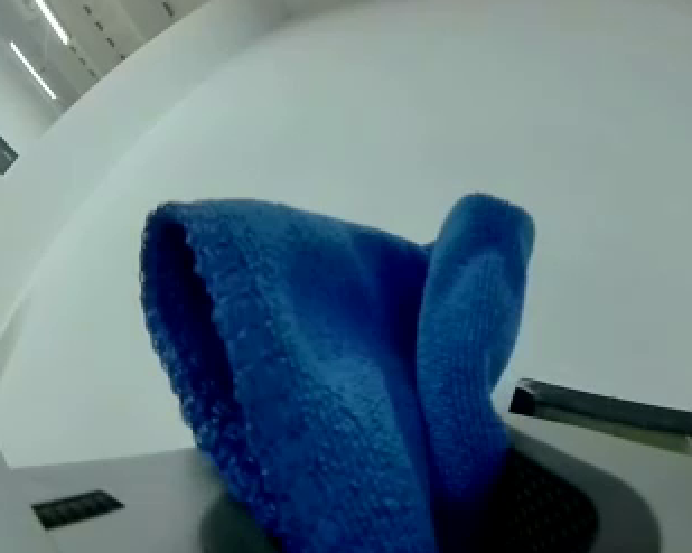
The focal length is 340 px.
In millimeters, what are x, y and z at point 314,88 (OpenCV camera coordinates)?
(-53, -252, 432)

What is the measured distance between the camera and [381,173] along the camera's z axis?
0.830ft

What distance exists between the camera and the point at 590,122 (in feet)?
0.538

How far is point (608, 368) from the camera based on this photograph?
0.322 feet

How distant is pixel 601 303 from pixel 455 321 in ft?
0.264

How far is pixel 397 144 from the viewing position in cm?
26.3

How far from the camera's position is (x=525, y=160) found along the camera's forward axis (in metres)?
0.181

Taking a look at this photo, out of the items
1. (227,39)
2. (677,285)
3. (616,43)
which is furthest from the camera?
(227,39)

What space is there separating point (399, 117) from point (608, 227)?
215mm

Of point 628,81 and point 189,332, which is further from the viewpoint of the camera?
point 628,81

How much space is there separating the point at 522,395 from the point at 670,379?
0.184 feet

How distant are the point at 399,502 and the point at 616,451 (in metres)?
0.053

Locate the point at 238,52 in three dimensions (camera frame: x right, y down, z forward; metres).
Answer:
(-0.386, -0.701, 0.993)

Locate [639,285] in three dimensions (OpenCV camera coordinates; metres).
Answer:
(0.116, 0.006, 0.103)

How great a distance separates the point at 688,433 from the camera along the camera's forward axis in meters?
0.076

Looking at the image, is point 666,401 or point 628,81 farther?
point 628,81

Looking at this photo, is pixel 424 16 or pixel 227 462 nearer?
pixel 227 462

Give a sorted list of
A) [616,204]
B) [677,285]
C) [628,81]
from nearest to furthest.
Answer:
1. [677,285]
2. [616,204]
3. [628,81]

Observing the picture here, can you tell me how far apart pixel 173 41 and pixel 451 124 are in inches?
44.03

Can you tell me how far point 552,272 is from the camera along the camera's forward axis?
133 mm

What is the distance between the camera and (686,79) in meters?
0.129

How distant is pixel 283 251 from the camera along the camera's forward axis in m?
0.076

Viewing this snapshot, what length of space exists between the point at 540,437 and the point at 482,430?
0.63 inches
